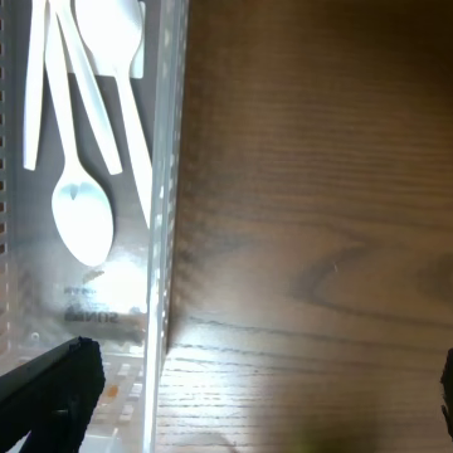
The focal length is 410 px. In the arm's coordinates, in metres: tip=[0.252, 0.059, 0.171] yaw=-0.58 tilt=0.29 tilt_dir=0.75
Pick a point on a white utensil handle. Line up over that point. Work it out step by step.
White utensil handle: pixel (89, 92)
Going straight down, the gripper lands at: (251, 236)
Offset right in the image ≈ -0.100 m
Offset up in the image ≈ 0.092 m
Image right, in the arm's axes = (cos(yaw), sin(yaw)) = (cos(-0.58), sin(-0.58)) = (0.836, -0.548)
Image up, in the arm's axes = (-sin(yaw), cos(yaw)) = (0.548, 0.836)
Move = offset right × image right + offset up × image up = -0.100 × (0.836, -0.548) + 0.092 × (0.548, 0.836) = (-0.033, 0.132) m
Goal = tip + move = (0.252, 0.059) + (-0.033, 0.132) = (0.219, 0.191) m
Length of the move = √((-0.033)² + 0.132²) = 0.136 m
Already lined up (within 0.02 m)? 0.136 ≥ 0.02, so no
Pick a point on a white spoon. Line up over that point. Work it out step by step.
White spoon: pixel (110, 18)
Going straight down, the gripper lands at: (251, 236)
Offset right in the image ≈ -0.085 m
Offset up in the image ≈ 0.135 m
Image right, in the arm's axes = (cos(yaw), sin(yaw)) = (cos(-0.58), sin(-0.58)) = (0.836, -0.548)
Image up, in the arm's axes = (-sin(yaw), cos(yaw)) = (0.548, 0.836)
Move = offset right × image right + offset up × image up = -0.085 × (0.836, -0.548) + 0.135 × (0.548, 0.836) = (0.003, 0.159) m
Goal = tip + move = (0.252, 0.059) + (0.003, 0.159) = (0.255, 0.218) m
Length of the move = √(0.003² + 0.159²) = 0.159 m
Already lined up (within 0.02 m)? 0.159 ≥ 0.02, so no
